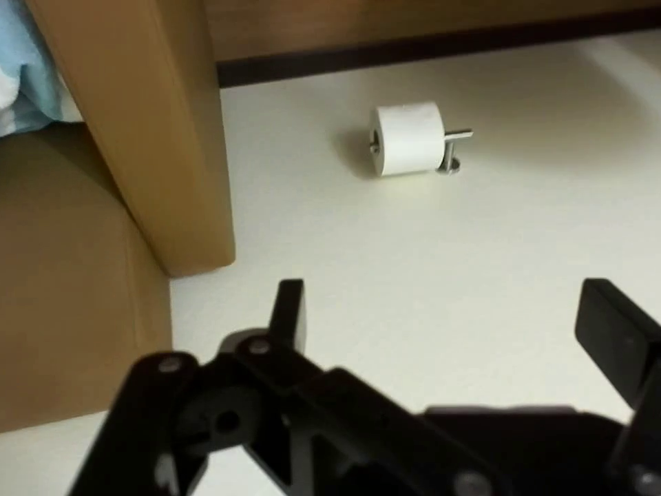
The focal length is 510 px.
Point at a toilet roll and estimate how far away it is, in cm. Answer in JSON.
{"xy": [411, 140], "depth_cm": 82.0}
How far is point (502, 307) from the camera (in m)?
0.707
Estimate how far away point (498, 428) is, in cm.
9.3
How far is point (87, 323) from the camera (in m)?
0.540
